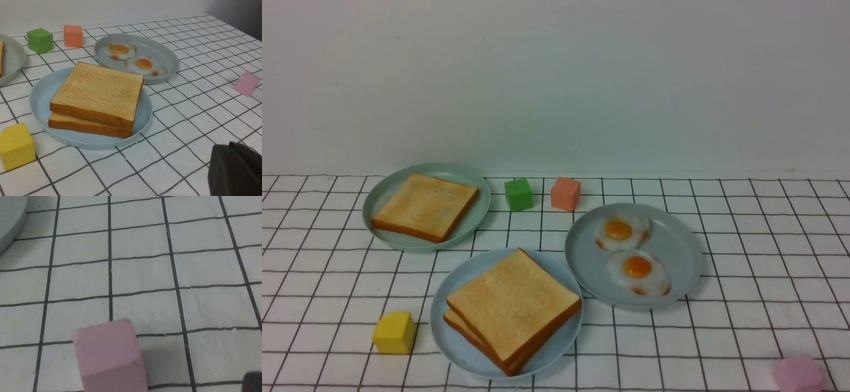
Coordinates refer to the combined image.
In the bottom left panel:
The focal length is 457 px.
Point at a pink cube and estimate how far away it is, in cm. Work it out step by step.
Position in the image: (112, 362)
Endpoints: (79, 371), (141, 356)
Span in the image = sqrt((141 - 79)^2 + (371 - 356)^2) = 64 px
Physical span: about 3.4 cm
Depth = focal length * physical span / span in the image = 457 * 3.4 / 64 = 24.3 cm
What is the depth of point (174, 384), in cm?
27.1
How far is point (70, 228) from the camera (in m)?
0.399
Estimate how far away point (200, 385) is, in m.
0.268
